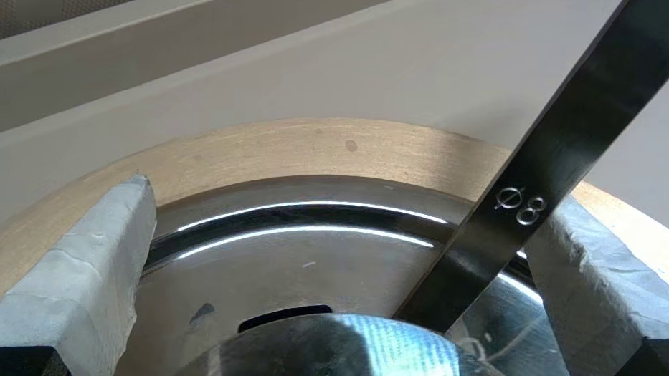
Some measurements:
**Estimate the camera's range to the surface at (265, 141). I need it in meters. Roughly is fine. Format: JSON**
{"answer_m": 0.17}

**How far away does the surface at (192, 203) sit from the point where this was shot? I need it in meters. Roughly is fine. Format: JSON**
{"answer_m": 0.15}

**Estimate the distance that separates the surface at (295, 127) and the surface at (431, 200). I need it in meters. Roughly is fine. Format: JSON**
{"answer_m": 0.05}

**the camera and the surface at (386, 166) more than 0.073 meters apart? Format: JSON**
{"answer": true}

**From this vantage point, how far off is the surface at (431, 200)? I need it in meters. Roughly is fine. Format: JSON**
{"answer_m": 0.16}

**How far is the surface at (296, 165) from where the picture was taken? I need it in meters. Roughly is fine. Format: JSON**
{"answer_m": 0.16}

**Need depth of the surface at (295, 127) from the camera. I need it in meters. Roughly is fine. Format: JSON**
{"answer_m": 0.17}

